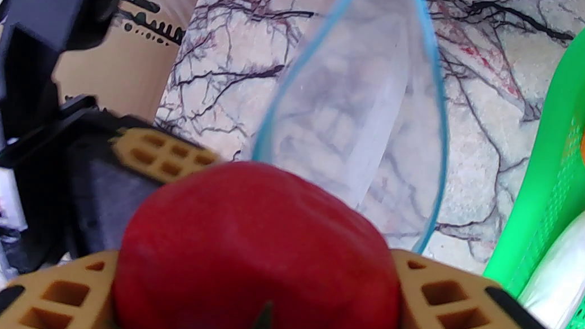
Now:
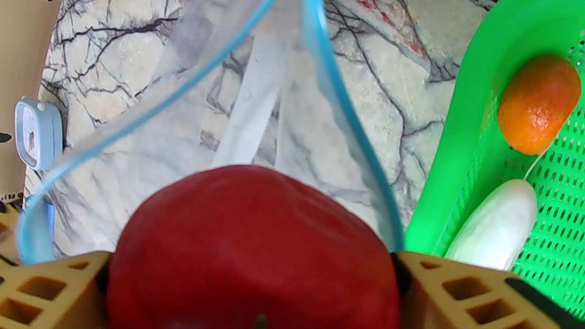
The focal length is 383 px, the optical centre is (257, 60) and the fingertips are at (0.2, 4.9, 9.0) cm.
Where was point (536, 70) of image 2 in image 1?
out of view
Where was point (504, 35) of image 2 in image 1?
[584, 65]
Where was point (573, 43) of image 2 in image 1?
out of view
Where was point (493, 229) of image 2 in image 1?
[571, 253]
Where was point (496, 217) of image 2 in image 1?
[575, 241]
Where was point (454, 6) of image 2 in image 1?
[545, 49]
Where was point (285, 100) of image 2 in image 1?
[395, 142]
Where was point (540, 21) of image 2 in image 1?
out of view
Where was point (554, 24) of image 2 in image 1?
out of view
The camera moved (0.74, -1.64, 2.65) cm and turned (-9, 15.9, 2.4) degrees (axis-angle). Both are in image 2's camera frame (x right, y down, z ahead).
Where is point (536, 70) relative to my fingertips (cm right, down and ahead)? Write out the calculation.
Same point in image 1: out of view, so can't triangulate
Estimated depth: about 16.4 cm
Right of the camera: about 15.3 cm
Down from the camera: about 0.5 cm
Offset = (right, down, depth) - fingertips = (15.3, 0.5, 16.4) - (0.2, 4.9, 9.0) = (15.1, -4.4, 7.4) cm
Would closing now pinch that exact spot? no
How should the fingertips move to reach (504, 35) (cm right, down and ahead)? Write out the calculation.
Same point in image 1: (584, 65)
Lens distortion: too large to triangulate
Estimated depth: about 14.8 cm
Right of the camera: about 11.6 cm
Down from the camera: about -1.2 cm
Offset = (right, down, depth) - fingertips = (11.6, -1.2, 14.8) - (0.2, 4.9, 9.0) = (11.4, -6.1, 5.8) cm
Would closing now pinch that exact spot? no
